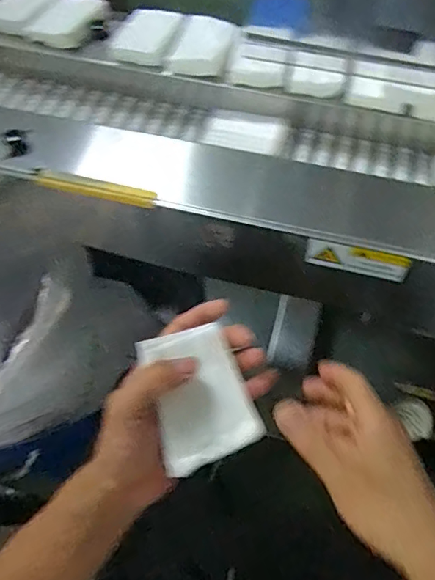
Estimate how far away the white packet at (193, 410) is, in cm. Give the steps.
Endpoints: (183, 330), (219, 461)
Actual size ≈ 10.9 cm
Size in pixels = sqrt((219 - 183)^2 + (461 - 330)^2) = 136 px
Focal length ≈ 460 px
Depth = focal length * actual size / size in pixels = 460 * 10.9 / 136 = 36.9 cm
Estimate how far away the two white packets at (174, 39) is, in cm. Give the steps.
Endpoints: (112, 34), (231, 53)
Actual size ≈ 16.9 cm
Size in pixels = sqrt((231 - 112)^2 + (53 - 34)^2) = 121 px
Depth = focal length * actual size / size in pixels = 460 * 16.9 / 121 = 64.2 cm
